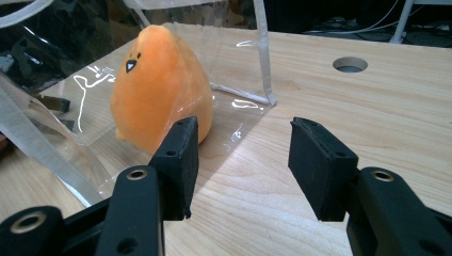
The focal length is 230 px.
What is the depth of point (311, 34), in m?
1.78
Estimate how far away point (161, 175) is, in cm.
7.5
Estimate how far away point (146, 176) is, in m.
0.07
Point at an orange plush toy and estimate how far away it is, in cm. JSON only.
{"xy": [162, 93], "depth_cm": 22.1}
